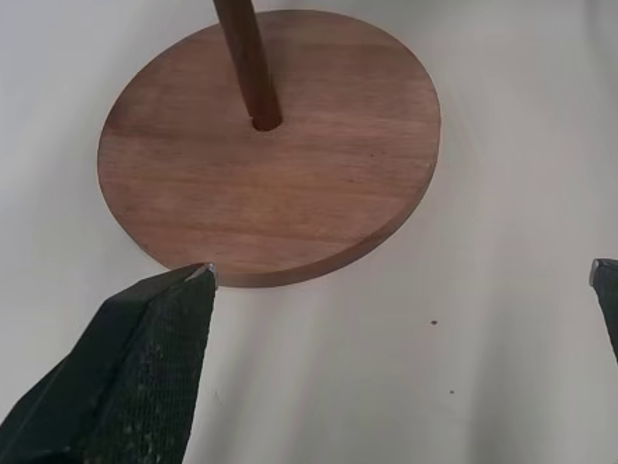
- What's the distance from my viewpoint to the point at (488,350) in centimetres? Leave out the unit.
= 18
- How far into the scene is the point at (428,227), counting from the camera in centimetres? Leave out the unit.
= 20
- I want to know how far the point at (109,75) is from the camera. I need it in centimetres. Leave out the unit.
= 27
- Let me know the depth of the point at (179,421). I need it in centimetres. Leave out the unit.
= 8
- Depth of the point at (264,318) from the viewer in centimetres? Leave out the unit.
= 19
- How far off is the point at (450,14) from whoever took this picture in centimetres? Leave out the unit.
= 26
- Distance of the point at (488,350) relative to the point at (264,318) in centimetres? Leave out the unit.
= 8
